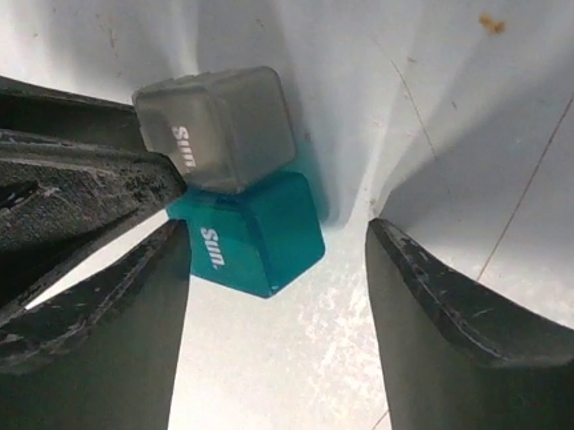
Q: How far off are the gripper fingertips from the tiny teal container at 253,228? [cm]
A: 1.0cm
